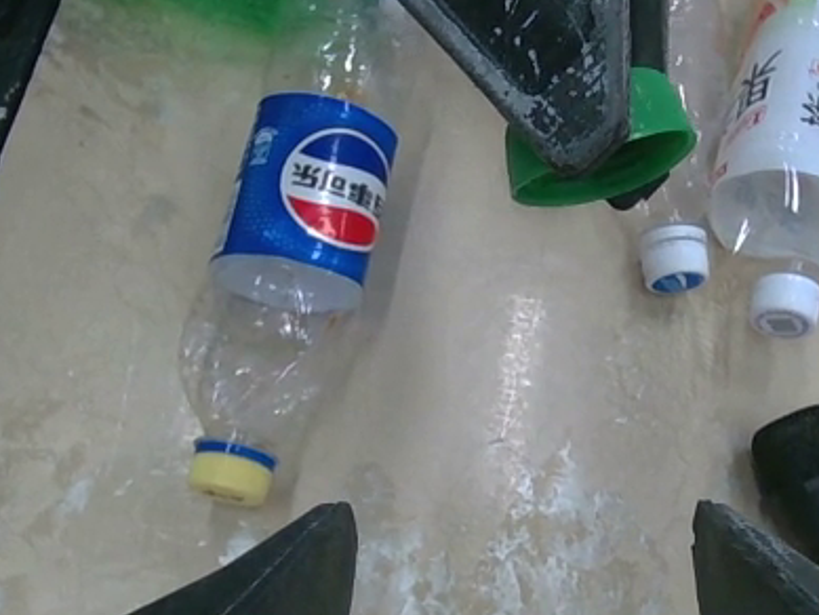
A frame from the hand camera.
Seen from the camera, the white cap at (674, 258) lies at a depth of 37.7 centimetres.
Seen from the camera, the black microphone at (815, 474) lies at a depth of 34.1 centimetres.
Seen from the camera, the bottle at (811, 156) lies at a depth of 35.7 centimetres.
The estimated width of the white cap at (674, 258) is 3.2 centimetres.
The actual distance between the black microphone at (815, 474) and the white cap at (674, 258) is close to 11.5 centimetres.
